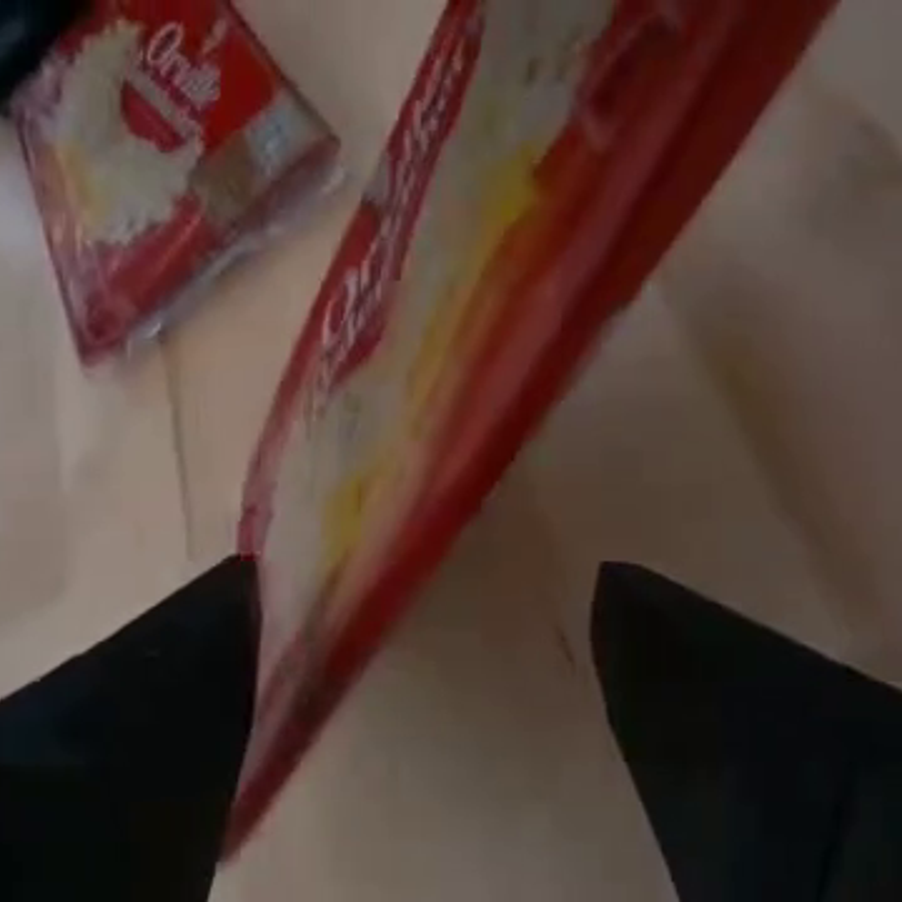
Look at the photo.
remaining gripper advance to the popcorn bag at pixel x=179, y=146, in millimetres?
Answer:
182 millimetres in the pointing direction.
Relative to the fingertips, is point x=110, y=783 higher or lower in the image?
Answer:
Point x=110, y=783 is lower in the image.
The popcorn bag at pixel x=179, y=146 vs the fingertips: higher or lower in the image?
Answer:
In the image, the popcorn bag at pixel x=179, y=146 appears higher than the fingertips.
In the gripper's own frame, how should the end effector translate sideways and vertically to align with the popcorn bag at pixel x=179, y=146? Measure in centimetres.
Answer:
The sideways and vertical offset from the gripper's axis to the popcorn bag at pixel x=179, y=146 is 7.1 centimetres left and 6.1 centimetres up.
